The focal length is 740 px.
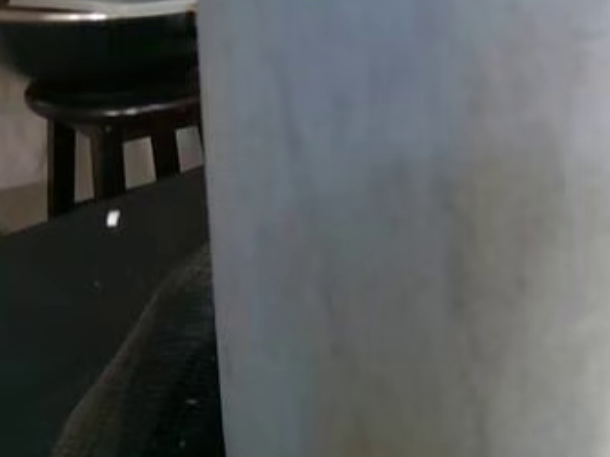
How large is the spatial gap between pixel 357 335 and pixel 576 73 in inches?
0.95

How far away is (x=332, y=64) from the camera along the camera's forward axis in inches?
1.99

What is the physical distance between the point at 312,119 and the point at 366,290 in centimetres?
1.3

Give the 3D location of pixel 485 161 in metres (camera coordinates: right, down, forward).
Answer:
(0.013, -0.005, 0.051)

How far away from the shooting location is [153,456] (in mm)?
60

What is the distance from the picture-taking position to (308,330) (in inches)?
2.16

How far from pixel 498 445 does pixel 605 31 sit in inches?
1.19

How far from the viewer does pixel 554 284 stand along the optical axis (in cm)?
5.3

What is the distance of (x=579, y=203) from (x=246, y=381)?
1.12 inches

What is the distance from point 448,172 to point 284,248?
0.013m

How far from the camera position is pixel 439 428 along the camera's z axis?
0.054 m

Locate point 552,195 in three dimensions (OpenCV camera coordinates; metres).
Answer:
(0.018, -0.002, 0.052)

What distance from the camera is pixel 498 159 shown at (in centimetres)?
5.1

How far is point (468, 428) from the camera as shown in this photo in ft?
0.177

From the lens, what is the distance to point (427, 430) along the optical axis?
2.13 inches

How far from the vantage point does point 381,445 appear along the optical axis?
0.179 feet

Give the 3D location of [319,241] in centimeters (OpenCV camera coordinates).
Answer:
(0.1, 0.1, 5.4)
